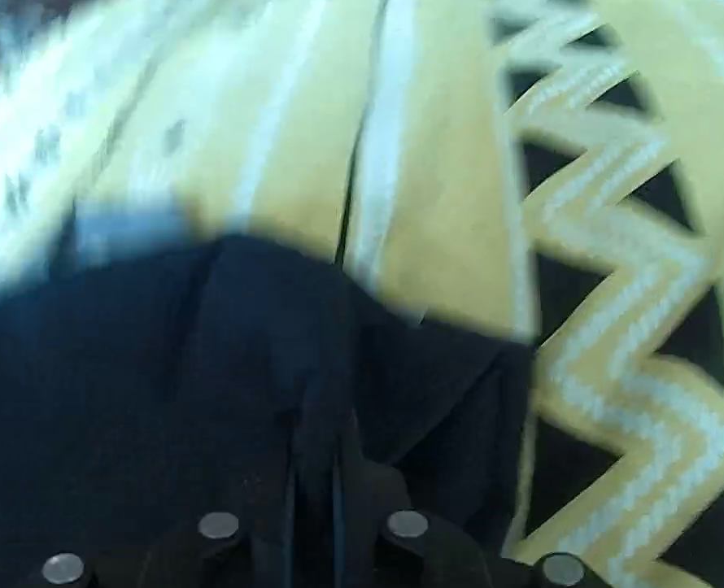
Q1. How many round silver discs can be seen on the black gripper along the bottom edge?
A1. Four discs

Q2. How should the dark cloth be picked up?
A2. Pinch a raised fold of the dark cloth and lift it slowly, so the patterned fabric underneath isn't dragged along.

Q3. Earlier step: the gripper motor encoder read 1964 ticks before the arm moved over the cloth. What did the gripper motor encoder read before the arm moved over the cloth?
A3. The gripper motor encoder read 1964 ticks.

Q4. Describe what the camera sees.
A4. A dark, folded piece of cloth lies on a yellow fabric with pale stripes and a black zigzag pattern on the right. Black gripper parts with round silver fasteners reach in from the bottom. The far part of the view is blurry and brighter.

Q5. If you measured straight from the bedspread @ (685, 196) to the point at (12, 111) with a ruler, what would you get, in m?
A5. About 0.907 m.

